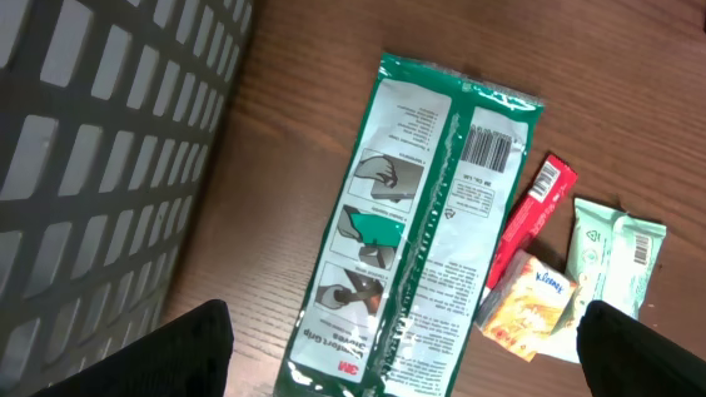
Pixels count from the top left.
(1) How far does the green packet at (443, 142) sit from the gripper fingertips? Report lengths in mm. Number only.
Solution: 242
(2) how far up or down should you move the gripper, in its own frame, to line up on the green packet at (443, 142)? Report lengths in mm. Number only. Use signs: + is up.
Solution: -45
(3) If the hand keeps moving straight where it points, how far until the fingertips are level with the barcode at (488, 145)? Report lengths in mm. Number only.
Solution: 236
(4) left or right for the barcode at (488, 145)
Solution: right
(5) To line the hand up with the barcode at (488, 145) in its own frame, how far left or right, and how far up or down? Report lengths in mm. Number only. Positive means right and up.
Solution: [69, -49]
